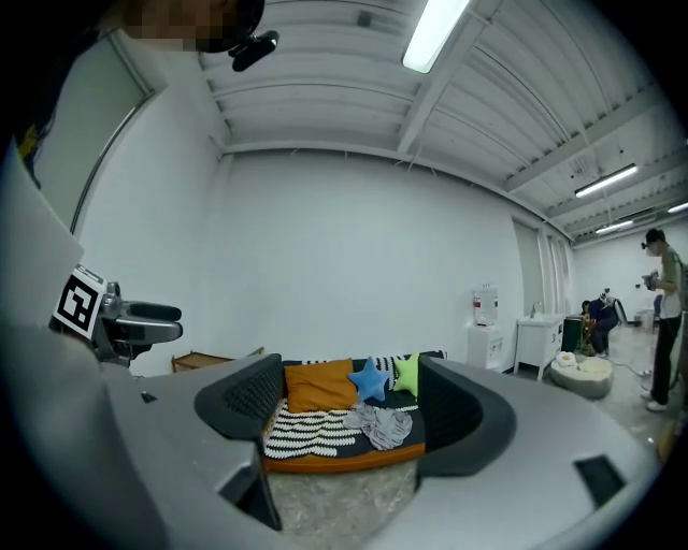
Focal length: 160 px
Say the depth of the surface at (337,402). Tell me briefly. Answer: 1.03 metres from the camera.
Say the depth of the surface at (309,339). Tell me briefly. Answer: 1.37 metres from the camera.
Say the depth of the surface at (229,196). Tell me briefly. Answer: 1.46 metres from the camera.
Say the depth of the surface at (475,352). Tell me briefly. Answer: 1.43 metres from the camera.
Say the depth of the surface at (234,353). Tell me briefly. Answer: 1.26 metres from the camera.
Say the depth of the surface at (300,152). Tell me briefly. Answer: 1.65 metres from the camera.
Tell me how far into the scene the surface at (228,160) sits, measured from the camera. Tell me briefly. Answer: Around 1.49 metres.
